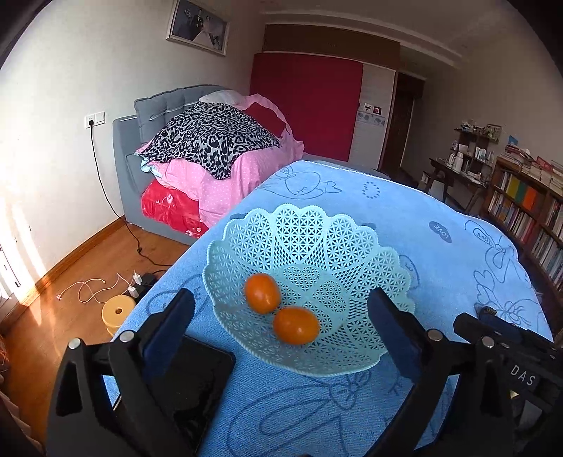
Could you check which is nearer to the camera, the spot at (339, 364) or the pale mint lattice basket located at (299, 225)? Not visible? Then just say 'skip'.
Answer: The spot at (339, 364)
Which is at a greater distance from the camera, the spot at (137, 107) or the spot at (439, 204)?
Answer: The spot at (137, 107)
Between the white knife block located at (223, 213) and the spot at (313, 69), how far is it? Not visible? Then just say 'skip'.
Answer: skip
